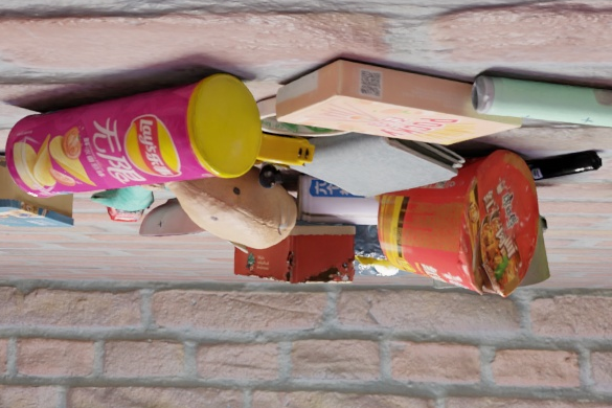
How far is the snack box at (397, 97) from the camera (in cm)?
68.2
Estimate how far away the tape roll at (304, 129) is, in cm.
74.6
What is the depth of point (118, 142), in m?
0.680
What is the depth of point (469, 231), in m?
0.862
